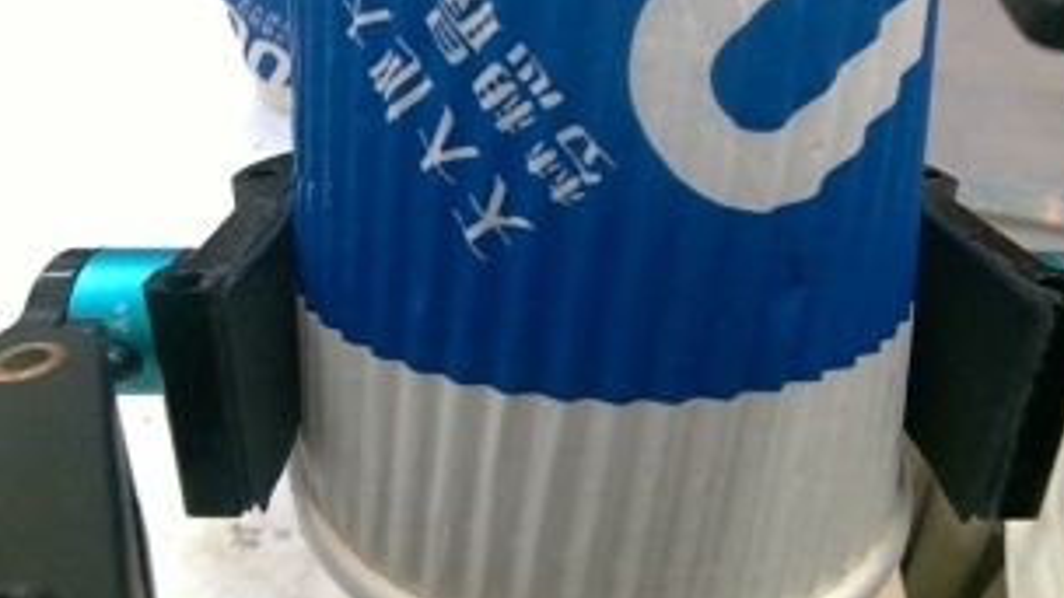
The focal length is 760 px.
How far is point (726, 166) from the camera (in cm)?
5.8
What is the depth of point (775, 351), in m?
0.063
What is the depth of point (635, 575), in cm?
6.6
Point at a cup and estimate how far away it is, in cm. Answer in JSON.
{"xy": [614, 204], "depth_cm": 5.9}
